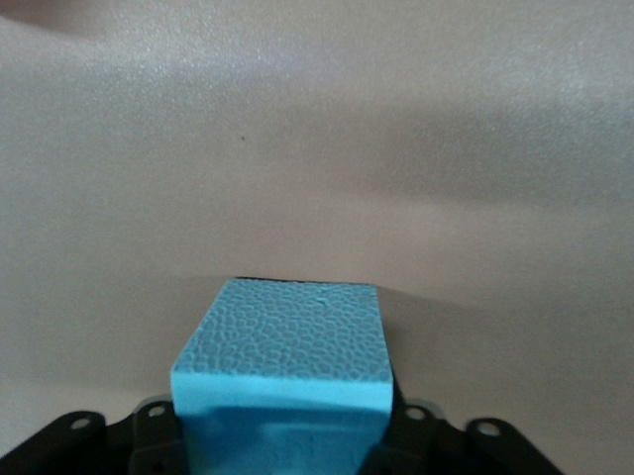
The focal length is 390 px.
(1) Give the depth of the spot at (305, 323) relative to the camera. Measure in mm.
Solution: 127
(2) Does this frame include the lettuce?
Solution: no
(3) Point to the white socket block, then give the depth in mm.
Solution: no white socket block in view
